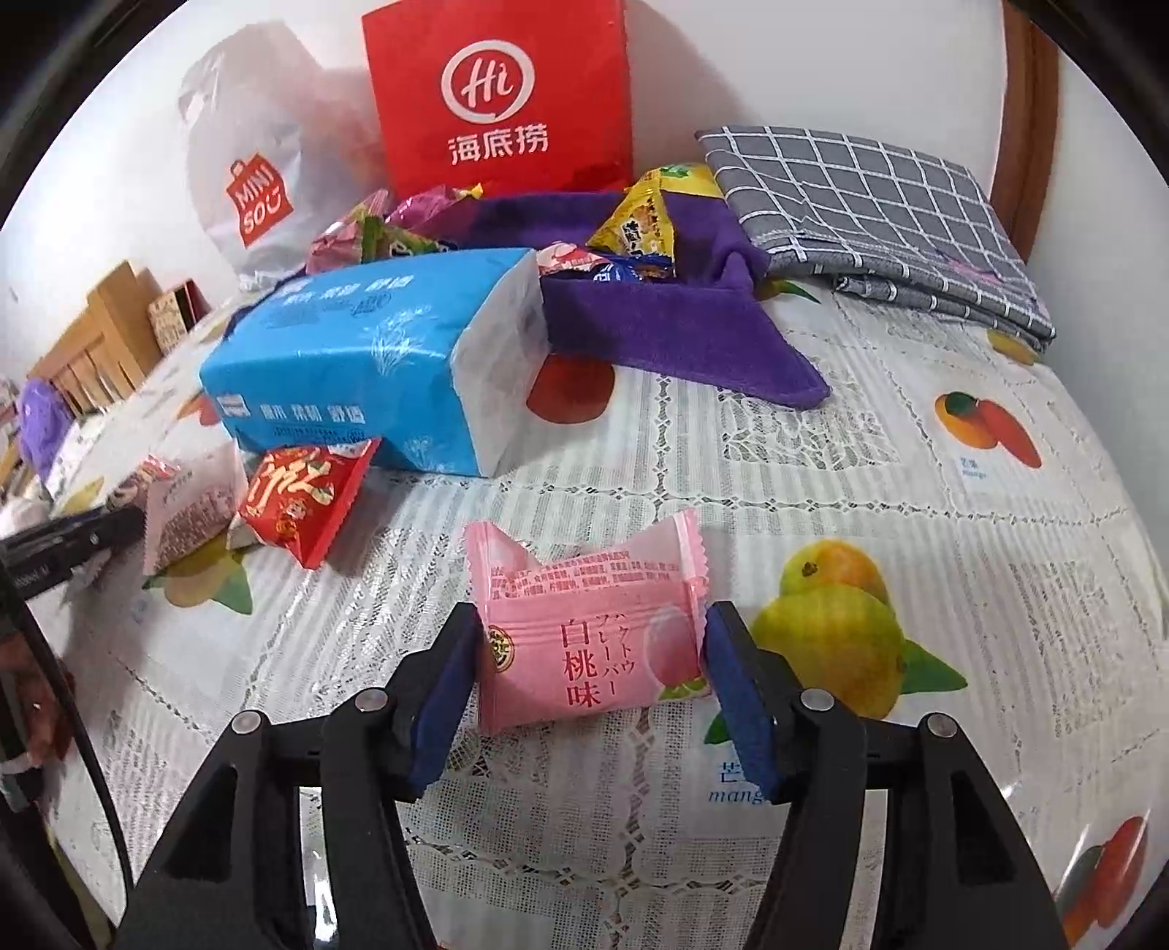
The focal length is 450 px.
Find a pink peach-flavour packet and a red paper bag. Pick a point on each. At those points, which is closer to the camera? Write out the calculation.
Pink peach-flavour packet: at (586, 634), depth ≈ 10.4 cm
Red paper bag: at (493, 117), depth ≈ 27.8 cm
Comparison: 10.4 < 27.8
Closer to the camera: pink peach-flavour packet
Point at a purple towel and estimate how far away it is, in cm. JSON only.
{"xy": [703, 328], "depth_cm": 18.3}
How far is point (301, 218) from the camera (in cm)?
32.0
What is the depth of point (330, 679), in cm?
11.2
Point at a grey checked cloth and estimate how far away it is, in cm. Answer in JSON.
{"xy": [903, 226], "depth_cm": 27.7}
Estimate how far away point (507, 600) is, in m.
0.107
